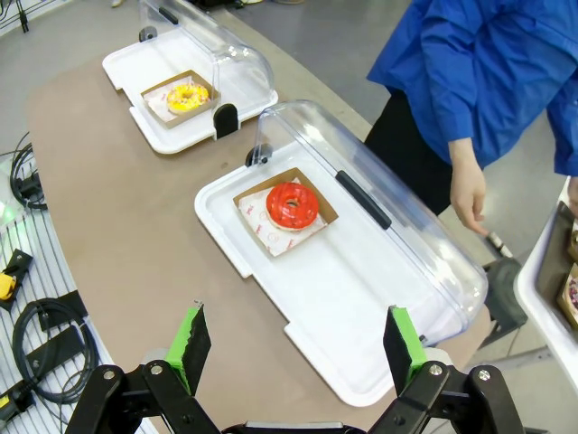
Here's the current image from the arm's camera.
**Question:** What would you say the width of the cardboard box @ (275, 248) is?
(A) 0.093 meters (B) 0.139 meters
**Answer:** B

**Question:** What would you say the width of the donut @ (292, 202) is?
(A) 0.043 meters (B) 0.090 meters
**Answer:** B

